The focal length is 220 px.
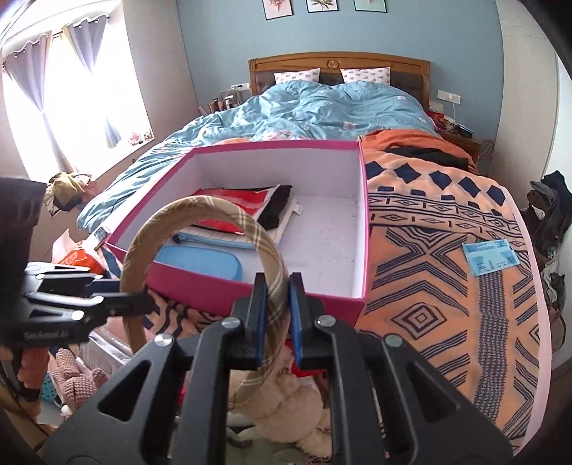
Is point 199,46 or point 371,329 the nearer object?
point 371,329

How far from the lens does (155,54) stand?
5.467 feet

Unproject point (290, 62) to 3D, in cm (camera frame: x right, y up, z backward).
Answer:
(13.1, 155.5, -168.6)

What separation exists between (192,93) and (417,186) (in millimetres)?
2957

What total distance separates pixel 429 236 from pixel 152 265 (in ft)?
1.167

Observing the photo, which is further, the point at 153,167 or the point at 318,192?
the point at 153,167

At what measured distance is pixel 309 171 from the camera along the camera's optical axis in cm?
34.0

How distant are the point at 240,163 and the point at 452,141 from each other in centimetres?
181.4

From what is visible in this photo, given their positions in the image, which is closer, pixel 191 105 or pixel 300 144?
pixel 300 144

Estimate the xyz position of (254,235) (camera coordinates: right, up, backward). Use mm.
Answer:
(-12, -6, -118)

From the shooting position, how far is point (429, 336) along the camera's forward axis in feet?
0.574

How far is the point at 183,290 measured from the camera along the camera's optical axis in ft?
0.676

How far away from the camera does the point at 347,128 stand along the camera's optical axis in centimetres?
94.7

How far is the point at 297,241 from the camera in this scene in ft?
1.012

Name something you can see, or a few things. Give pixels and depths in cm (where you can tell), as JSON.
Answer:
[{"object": "box", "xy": [214, 293], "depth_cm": 18.0}, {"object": "blue card", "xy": [490, 258]}, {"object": "cream plush toy", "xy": [282, 404], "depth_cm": 11.4}]

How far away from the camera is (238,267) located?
0.828ft

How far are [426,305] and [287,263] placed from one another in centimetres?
18.5

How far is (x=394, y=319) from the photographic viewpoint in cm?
20.1
